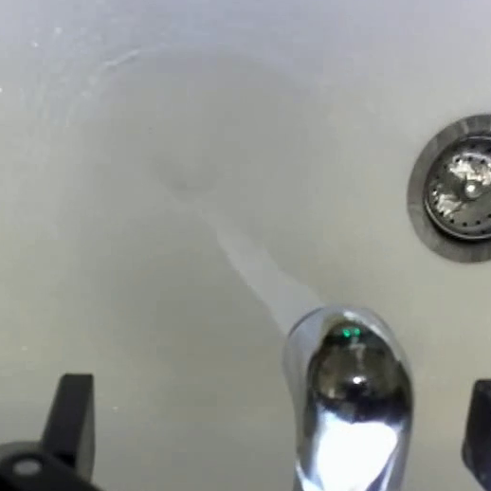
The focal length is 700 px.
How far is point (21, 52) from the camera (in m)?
0.492
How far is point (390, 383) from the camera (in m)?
0.172
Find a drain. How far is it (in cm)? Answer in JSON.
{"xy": [480, 174], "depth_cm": 53.2}
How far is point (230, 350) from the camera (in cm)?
55.4
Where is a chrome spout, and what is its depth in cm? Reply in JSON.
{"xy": [345, 359], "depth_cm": 17.4}
